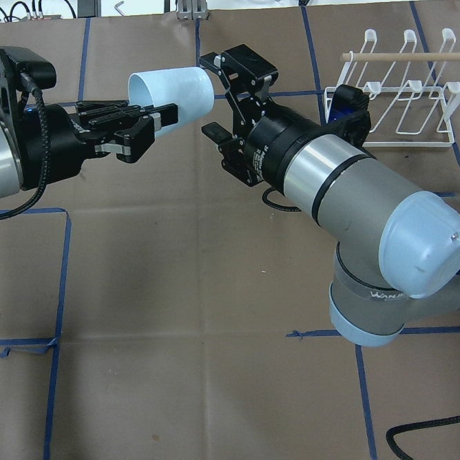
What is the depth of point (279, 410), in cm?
73.7
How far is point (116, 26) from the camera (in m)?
1.08
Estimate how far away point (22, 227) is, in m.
0.89
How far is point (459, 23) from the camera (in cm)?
102.8
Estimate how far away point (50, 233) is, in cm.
87.4
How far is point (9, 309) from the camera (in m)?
0.82
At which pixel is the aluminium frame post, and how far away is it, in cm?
(191, 4), 103.2 cm
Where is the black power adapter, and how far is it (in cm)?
(89, 0), 120.4 cm
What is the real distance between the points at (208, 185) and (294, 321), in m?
0.29
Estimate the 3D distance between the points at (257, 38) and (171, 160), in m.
0.35
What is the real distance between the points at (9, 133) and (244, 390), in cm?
53.1
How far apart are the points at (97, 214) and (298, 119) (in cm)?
51.9
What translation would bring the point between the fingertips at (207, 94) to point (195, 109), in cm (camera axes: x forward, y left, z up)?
-0.9, 1.5, -1.9
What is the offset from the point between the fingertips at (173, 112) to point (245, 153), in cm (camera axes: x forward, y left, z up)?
-6.1, -7.5, -5.3
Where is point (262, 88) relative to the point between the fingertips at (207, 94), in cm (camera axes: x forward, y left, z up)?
-9.8, -5.0, -1.8
